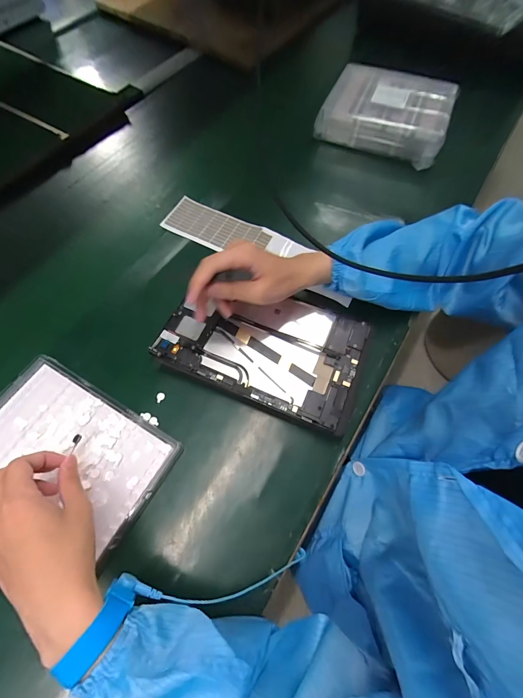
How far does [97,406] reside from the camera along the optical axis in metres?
0.364

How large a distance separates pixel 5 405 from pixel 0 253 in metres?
0.319

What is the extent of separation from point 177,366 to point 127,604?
0.220 meters

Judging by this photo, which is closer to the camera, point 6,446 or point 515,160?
point 6,446

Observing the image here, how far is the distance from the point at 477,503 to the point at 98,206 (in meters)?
0.639

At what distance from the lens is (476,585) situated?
20.3 centimetres

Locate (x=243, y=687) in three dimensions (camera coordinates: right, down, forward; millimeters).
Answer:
(-13, 231, 213)

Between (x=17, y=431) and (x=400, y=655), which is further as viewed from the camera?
(x=17, y=431)

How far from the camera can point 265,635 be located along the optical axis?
0.263 meters

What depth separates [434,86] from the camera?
1.866 ft

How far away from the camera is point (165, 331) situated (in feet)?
1.277

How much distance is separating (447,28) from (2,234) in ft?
3.077

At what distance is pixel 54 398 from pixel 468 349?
49.06 inches

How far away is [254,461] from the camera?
1.142 ft

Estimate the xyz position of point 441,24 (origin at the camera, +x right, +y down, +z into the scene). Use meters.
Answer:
(0.358, -0.646, 0.619)

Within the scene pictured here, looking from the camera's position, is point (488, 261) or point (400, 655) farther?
point (488, 261)

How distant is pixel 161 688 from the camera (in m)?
0.201

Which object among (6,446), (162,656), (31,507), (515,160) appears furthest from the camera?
(515,160)

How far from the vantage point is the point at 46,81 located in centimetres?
63.5

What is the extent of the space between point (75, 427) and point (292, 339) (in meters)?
0.271

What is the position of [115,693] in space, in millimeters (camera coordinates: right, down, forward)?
(-95, 224, 202)

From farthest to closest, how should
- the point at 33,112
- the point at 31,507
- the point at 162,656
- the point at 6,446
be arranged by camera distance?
the point at 33,112
the point at 6,446
the point at 31,507
the point at 162,656

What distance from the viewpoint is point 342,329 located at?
0.391 m
